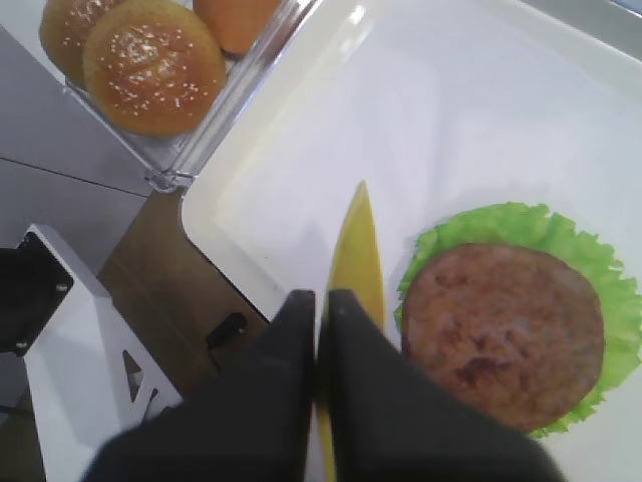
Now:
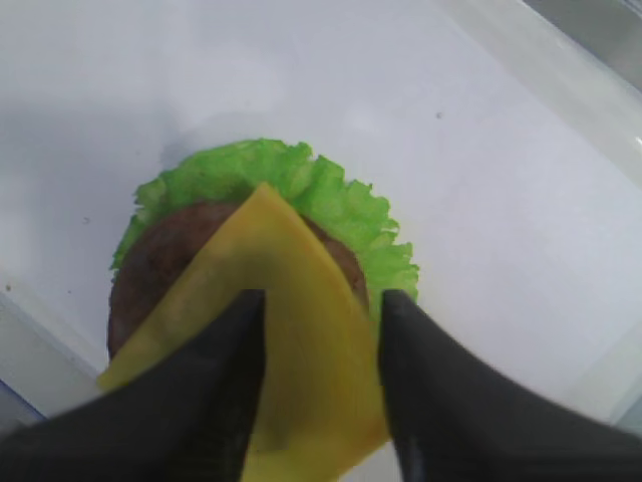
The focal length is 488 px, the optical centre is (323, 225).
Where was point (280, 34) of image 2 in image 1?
[517, 134]
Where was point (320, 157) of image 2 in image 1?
[555, 214]
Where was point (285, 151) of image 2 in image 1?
[527, 210]
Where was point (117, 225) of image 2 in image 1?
[392, 266]
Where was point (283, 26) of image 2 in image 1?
[519, 128]
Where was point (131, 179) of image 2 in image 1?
[404, 234]
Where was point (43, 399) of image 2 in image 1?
hidden
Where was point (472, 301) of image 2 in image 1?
out of view
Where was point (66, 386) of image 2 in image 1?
hidden
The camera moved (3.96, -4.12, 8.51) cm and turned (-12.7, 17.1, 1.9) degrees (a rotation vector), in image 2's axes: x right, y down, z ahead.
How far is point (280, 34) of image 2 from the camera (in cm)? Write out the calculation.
Match in image 1: (517, 134)
Lens distortion: small
Without the rotation = (517, 134) rotated by (12.7, -17.1, -1.9) degrees = (364, 21)
Parallax in x = 364 - 280 = 84 px
Pixels from centre = 364 - 323 = 41 px
Depth = (focal length · move right - pixels from centre · move ahead) / parallax = (488 · 3.96 - 41 · 8.51) / 84 = (1932.48 - 348.91) / 84 = 1583.57 / 84 = 18.9 cm
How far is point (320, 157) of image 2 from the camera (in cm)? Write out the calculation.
Match in image 1: (555, 214)
Lens distortion: small
Without the rotation = (555, 214) rotated by (12.7, -17.1, -1.9) degrees = (396, 104)
Parallax in x = 396 - 320 = 76 px
Pixels from centre = 396 - 323 = 73 px
Depth = (focal length · move right - pixels from centre · move ahead) / parallax = (488 · 3.96 - 73 · 8.51) / 76 = (1932.48 - 621.23) / 76 = 1311.25 / 76 = 17.3 cm
